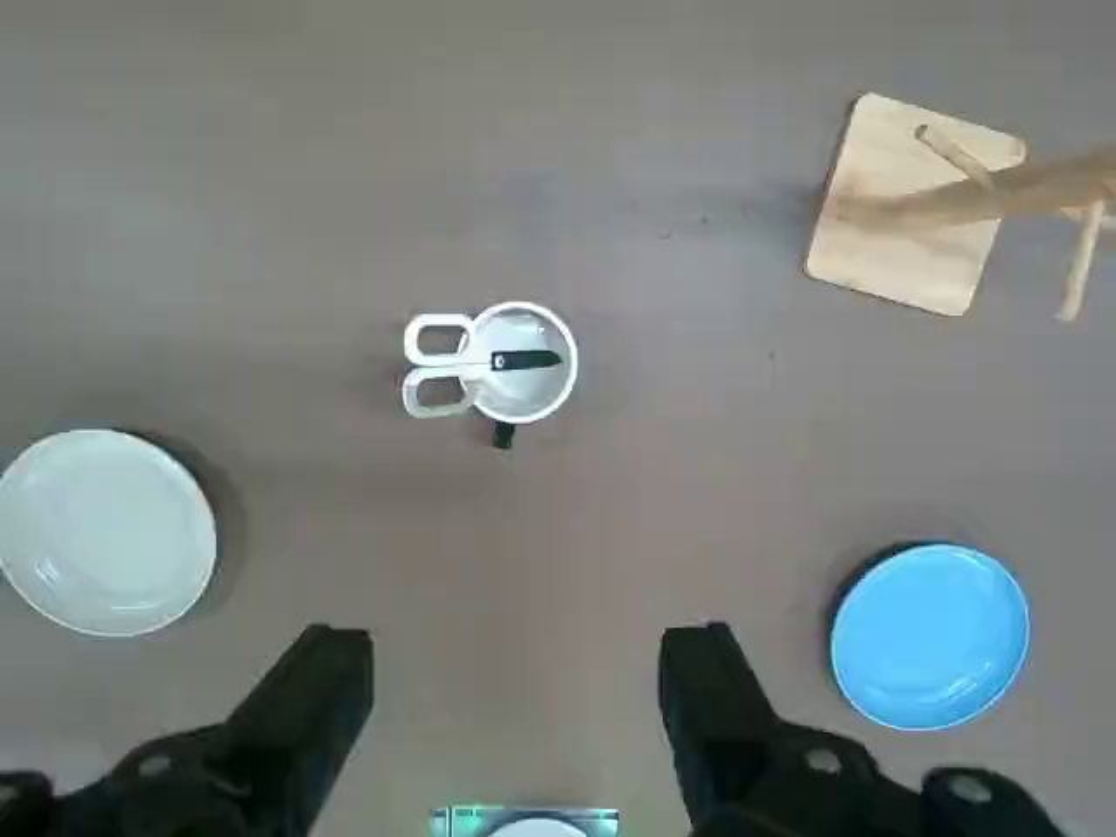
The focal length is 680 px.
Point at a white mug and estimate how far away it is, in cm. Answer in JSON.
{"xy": [520, 396], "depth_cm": 57.6}
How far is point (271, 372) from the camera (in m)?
0.616
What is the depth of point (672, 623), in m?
0.671
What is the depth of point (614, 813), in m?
0.712
